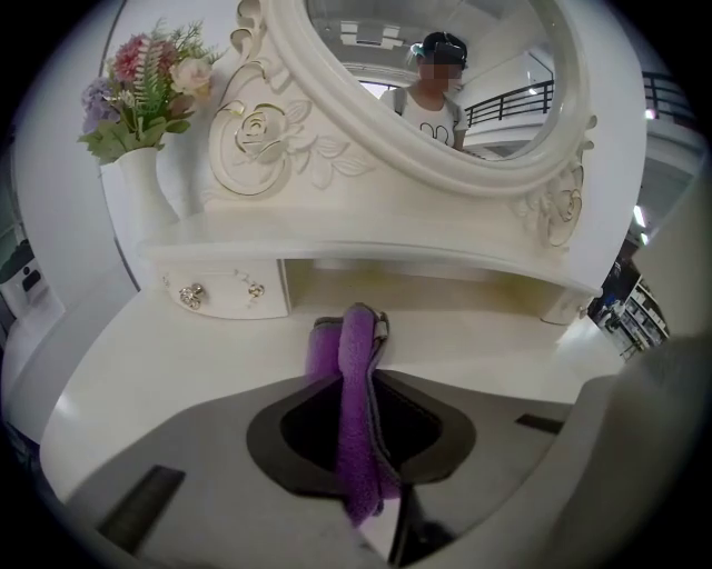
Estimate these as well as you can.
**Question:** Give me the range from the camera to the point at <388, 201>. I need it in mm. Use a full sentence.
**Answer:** From the viewpoint of this photo, the point at <388, 201> is 203 mm away.

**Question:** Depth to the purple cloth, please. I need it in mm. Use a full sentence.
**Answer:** The purple cloth appears at a camera distance of 84 mm.

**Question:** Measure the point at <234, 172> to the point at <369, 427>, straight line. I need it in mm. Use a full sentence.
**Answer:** The actual distance between the point at <234, 172> and the point at <369, 427> is close to 296 mm.

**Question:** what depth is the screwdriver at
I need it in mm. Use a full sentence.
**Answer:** I don't see the screwdriver anywhere in the frame.

